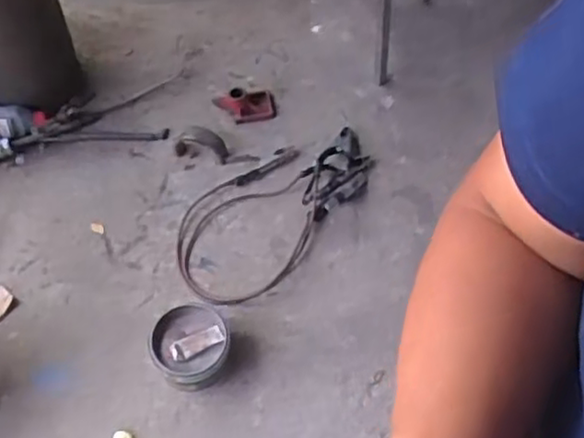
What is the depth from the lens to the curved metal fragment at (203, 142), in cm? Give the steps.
Edges: (173, 144), (229, 153)
Actual span across the view ≈ 13.3 cm
Span in pixels = √((229 - 173)² + (153 - 144)²) = 57 px
Focal length ≈ 710 px
Depth = focal length × actual span / span in pixels = 710 × 13.3 / 57 = 165.7 cm
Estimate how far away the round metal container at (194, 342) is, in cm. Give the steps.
Edges: (189, 304), (189, 390)
Actual span across the view ≈ 17.0 cm
Span in pixels = 390 - 304 = 86 px
Depth = focal length × actual span / span in pixels = 710 × 17.0 / 86 = 140.3 cm
